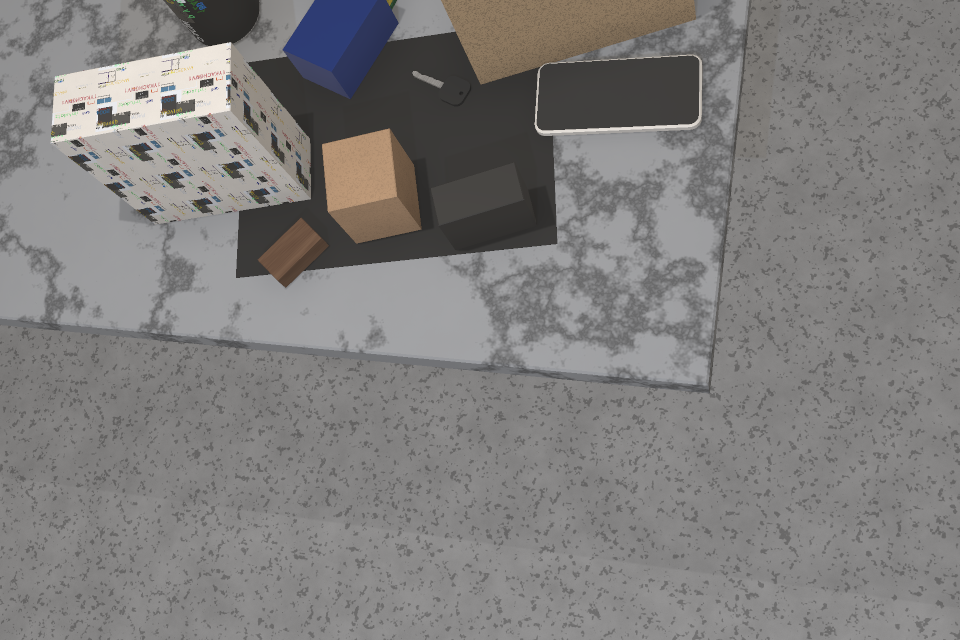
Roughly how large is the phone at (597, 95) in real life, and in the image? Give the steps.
True size ~ 14.4 cm
Edge pixels: (536, 98), (701, 91)
Apparent size = sqrt((701 - 536)**2 + (98 - 91)**2) = 165 px
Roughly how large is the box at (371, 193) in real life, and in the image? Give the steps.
True size ~ 9.3 cm
Edge pixels: (359, 135), (381, 237)
Apparent size = sqrt((381 - 359)**2 + (237 - 135)**2) = 104 px
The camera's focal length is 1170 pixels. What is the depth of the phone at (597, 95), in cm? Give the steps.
Depth = focal length * true size / apparent size = 1170 * 14.4 / 165 = 102.1 cm
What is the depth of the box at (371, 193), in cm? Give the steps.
Depth = focal length * true size / apparent size = 1170 * 9.3 / 104 = 104.6 cm
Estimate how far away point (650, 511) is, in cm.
161.2
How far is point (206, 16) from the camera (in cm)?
109.3
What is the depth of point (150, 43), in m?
1.17
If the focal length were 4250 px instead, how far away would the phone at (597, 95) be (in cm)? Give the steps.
Depth = focal length * true size / apparent size = 4250 * 14.4 / 165 = 370.9 cm
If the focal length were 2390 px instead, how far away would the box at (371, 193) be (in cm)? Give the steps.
Depth = focal length * true size / apparent size = 2390 * 9.3 / 104 = 213.7 cm
